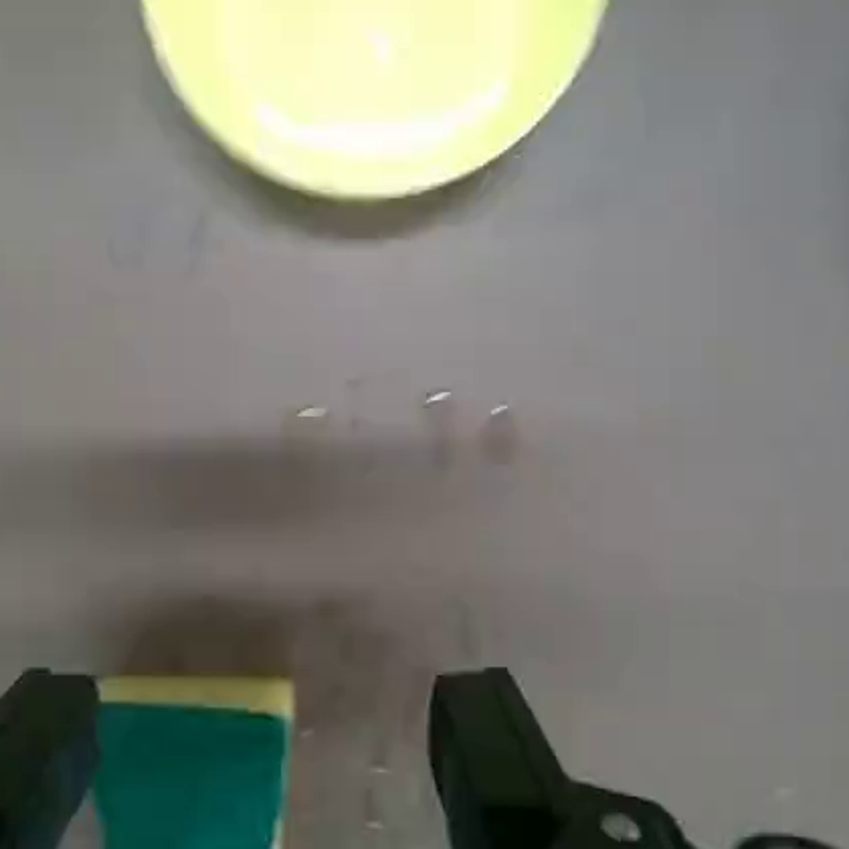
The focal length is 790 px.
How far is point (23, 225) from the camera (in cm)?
25.2
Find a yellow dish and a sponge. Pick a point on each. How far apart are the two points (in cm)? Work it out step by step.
Yellow dish: pixel (376, 51), depth ~ 23.6 cm
Sponge: pixel (191, 817), depth ~ 25.3 cm
Gap across the image ~ 24.8 cm
Depth gap = 25.3 - 23.6 = 1.7 cm
Total distance = sqrt(gap across the image**2 + depth gap**2) = sqrt(24.8**2 + 1.7**2) = 24.9 cm
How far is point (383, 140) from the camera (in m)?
0.239
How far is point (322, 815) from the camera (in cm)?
28.3
